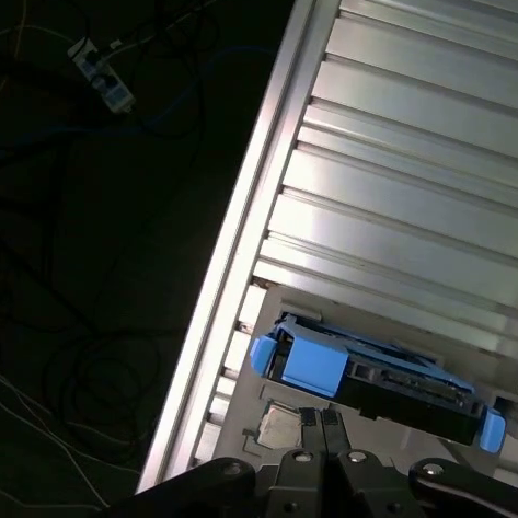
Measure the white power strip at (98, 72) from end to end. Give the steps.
True span ≈ 23.8 cm
Opposite edges: (76, 44), (129, 111)
Apparent span = √((129 - 76)² + (111 - 44)²) = 85 px
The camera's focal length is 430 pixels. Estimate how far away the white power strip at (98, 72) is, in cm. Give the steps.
Depth = focal length · true span / apparent span = 430 · 23.8 / 85 = 120.4 cm
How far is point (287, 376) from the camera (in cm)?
19.9
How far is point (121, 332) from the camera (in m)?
1.198
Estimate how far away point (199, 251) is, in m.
1.195
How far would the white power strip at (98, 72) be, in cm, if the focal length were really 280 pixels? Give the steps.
Depth = focal length · true span / apparent span = 280 · 23.8 / 85 = 78.4 cm
